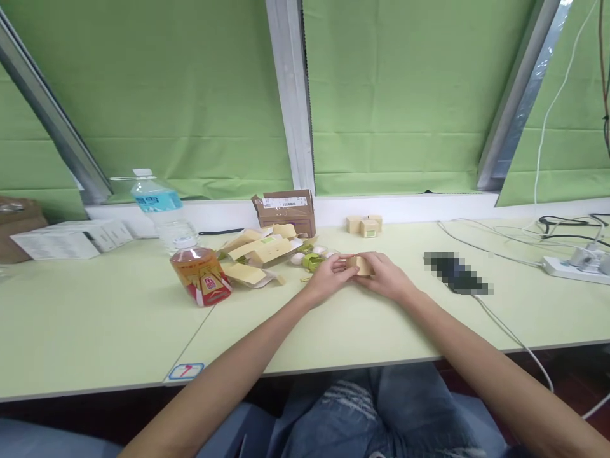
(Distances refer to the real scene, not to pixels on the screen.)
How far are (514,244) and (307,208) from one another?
27.06 inches

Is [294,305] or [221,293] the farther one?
[221,293]

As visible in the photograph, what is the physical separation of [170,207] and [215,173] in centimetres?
33.7

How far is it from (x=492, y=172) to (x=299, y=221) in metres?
0.868

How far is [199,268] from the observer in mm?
407

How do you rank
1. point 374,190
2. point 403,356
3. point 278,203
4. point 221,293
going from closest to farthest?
point 403,356 < point 221,293 < point 278,203 < point 374,190

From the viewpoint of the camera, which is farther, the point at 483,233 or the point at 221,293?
the point at 483,233

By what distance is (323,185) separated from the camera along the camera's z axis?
2.827 feet

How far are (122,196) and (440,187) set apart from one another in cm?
132.0

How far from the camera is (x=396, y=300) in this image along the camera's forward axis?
1.187ft

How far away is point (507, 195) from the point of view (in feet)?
2.300

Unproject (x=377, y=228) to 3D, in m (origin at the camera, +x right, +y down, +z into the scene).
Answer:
(0.255, -0.004, 0.681)

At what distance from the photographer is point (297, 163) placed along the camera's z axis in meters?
0.757

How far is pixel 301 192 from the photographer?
712 mm

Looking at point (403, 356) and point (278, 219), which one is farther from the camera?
point (278, 219)

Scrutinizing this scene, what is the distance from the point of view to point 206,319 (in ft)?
1.362

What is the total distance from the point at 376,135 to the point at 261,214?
58.7cm

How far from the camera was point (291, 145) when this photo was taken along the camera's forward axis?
2.386 ft

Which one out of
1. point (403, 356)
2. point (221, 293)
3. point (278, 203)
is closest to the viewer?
point (403, 356)

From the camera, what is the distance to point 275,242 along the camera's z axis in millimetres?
542

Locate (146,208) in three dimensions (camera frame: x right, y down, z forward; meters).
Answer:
(-0.398, -0.071, 0.599)

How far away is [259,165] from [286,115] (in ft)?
0.799

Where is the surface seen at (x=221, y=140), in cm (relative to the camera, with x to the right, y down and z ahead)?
(-29.1, -41.9, 78.5)
